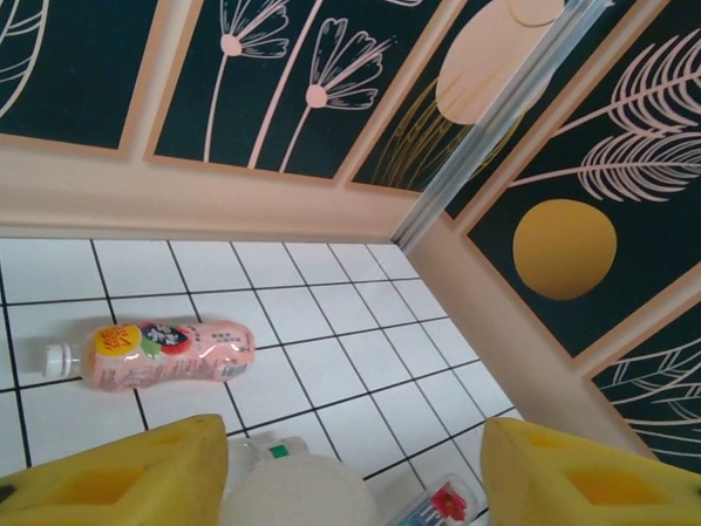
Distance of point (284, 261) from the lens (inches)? 29.9 in
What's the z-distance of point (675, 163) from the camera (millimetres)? 690 mm
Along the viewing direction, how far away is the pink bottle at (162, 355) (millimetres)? 458 mm
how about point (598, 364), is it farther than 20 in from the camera yes
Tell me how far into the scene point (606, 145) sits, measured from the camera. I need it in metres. 0.758 m
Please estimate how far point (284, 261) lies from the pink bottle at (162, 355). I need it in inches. 12.8 in
